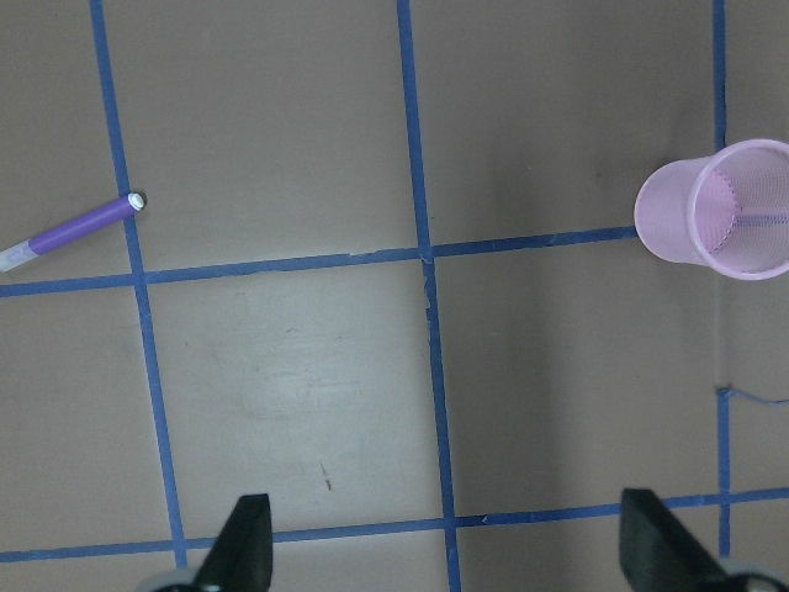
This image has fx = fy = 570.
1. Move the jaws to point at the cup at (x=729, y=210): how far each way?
Right 253 mm, up 94 mm
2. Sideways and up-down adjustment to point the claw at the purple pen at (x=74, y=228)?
Left 275 mm, up 79 mm
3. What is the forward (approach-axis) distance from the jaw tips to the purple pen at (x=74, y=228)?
307 mm
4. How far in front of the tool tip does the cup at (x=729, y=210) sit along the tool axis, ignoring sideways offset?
316 mm
